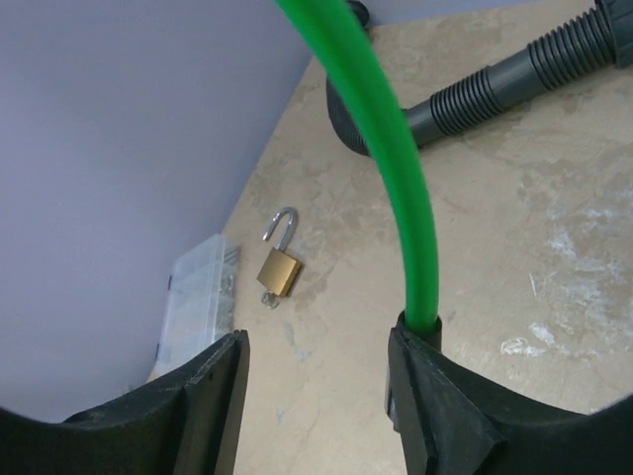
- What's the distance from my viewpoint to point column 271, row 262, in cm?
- 58.2cm
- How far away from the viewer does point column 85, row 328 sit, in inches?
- 28.1in
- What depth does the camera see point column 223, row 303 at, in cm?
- 62.3cm
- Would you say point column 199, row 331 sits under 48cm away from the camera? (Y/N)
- N
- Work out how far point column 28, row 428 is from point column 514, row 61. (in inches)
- 16.8in
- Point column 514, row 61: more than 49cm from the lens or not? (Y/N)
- N
